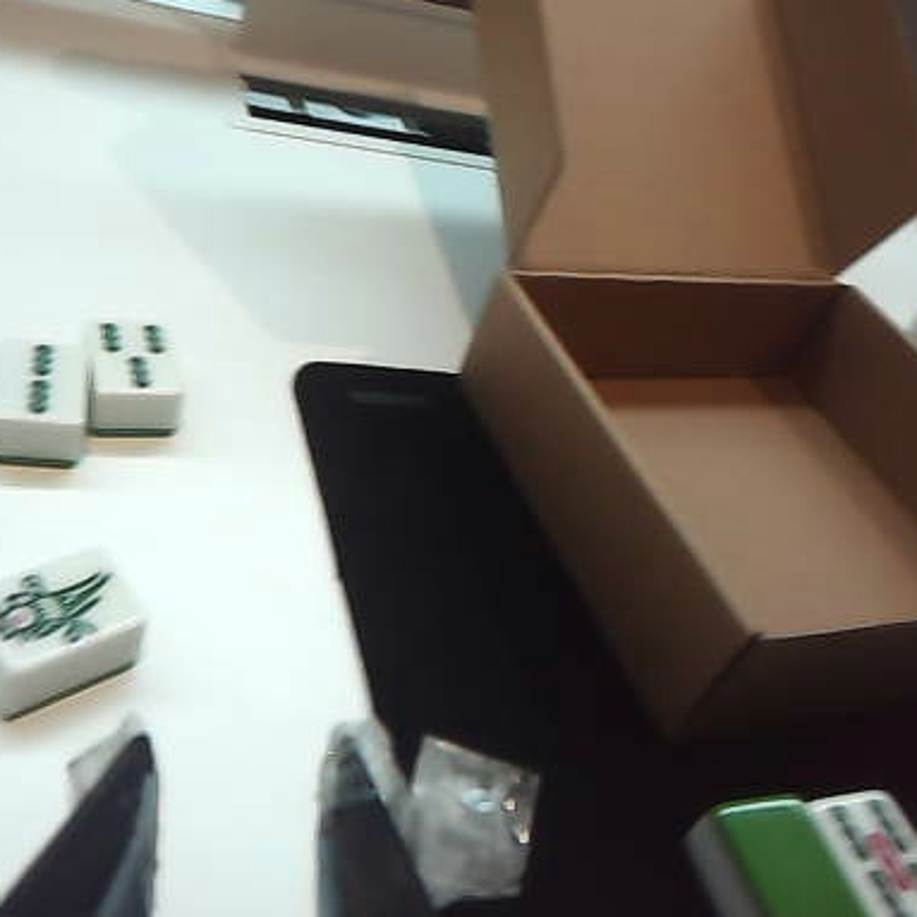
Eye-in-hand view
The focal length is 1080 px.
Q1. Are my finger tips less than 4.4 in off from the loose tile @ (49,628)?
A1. no

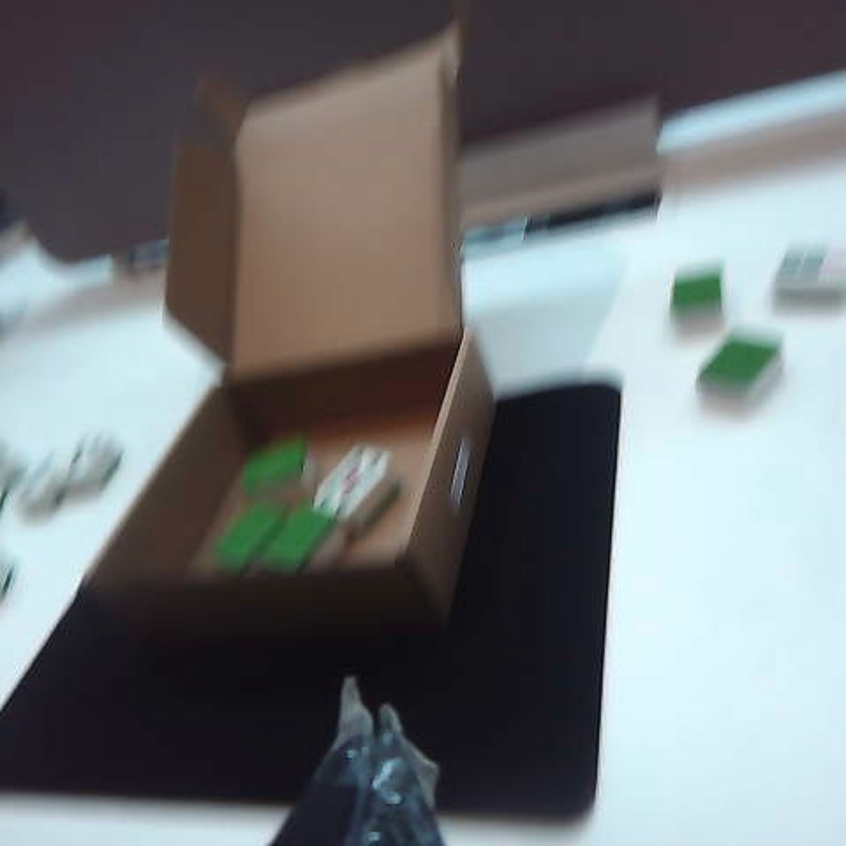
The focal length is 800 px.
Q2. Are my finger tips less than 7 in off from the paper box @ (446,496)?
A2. no

